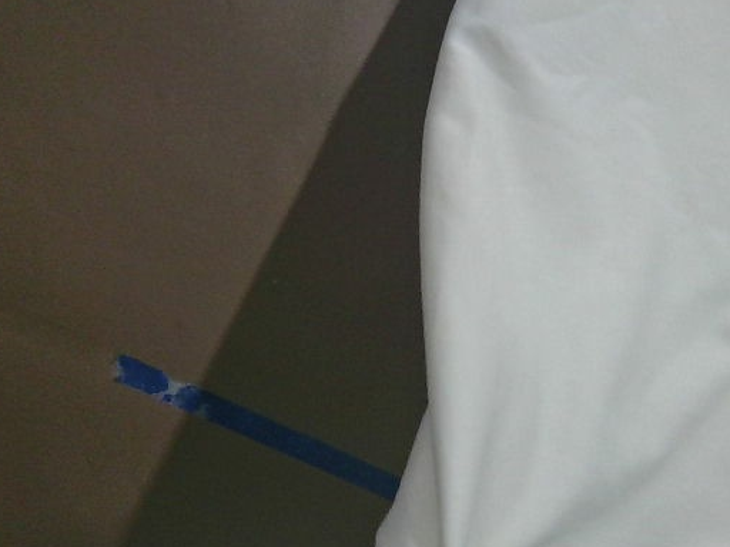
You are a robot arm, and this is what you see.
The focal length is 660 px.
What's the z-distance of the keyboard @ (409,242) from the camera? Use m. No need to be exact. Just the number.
Not visible.
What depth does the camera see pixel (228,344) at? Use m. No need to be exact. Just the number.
0.25
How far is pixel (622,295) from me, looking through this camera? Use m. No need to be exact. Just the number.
0.22
